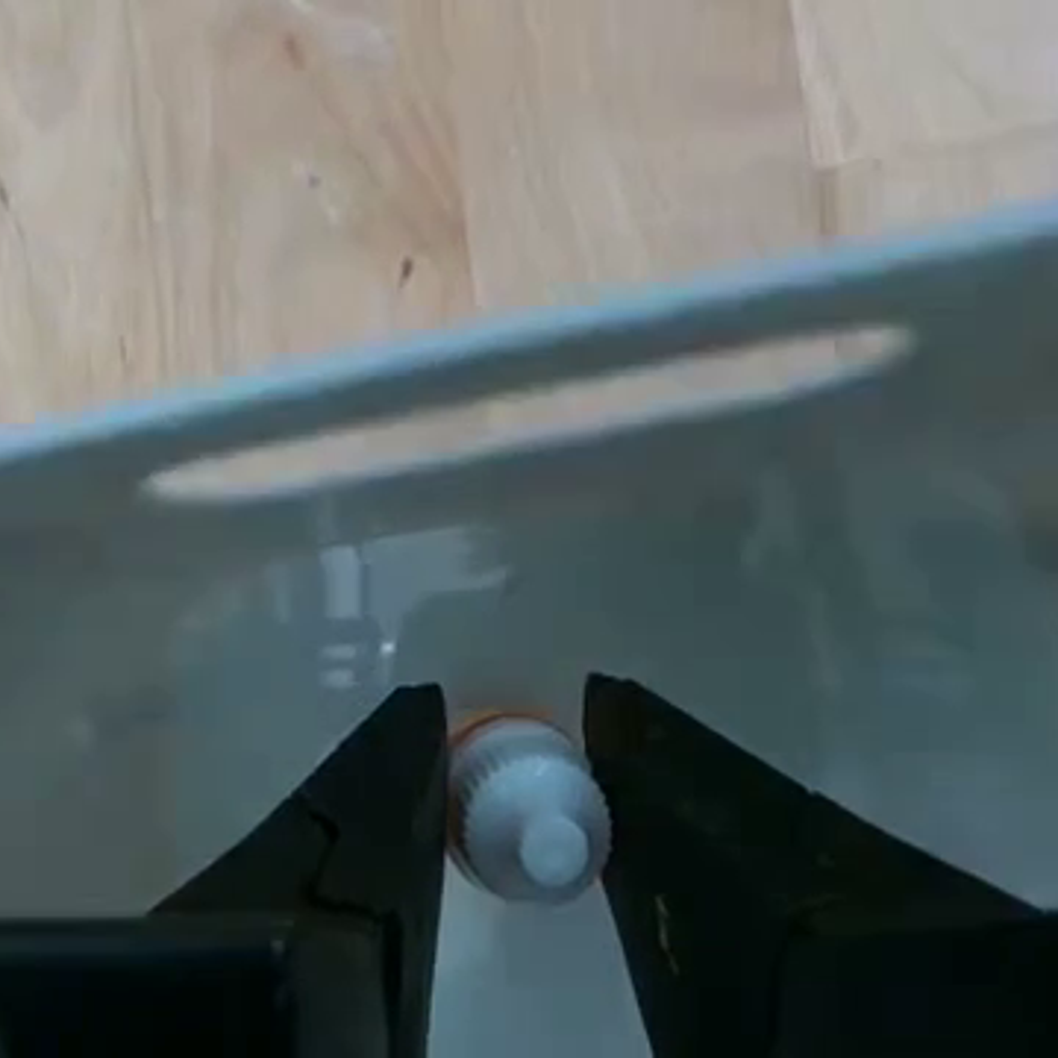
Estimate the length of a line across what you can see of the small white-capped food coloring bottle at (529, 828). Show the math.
Real size ~ 1.7 cm
Opposite edges: (529, 718), (529, 903)
Size in the image = 903 - 718 = 185 px
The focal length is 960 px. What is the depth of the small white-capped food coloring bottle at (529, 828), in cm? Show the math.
Distance from the camera = focal length * real size / size in the image = 960 * 1.7 / 185 = 8.8 cm
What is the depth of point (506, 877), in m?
0.09
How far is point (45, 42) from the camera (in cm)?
13.9
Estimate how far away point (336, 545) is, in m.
0.13
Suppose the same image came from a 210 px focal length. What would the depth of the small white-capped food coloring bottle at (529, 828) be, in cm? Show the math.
Distance from the camera = focal length * real size / size in the image = 210 * 1.7 / 185 = 1.9 cm
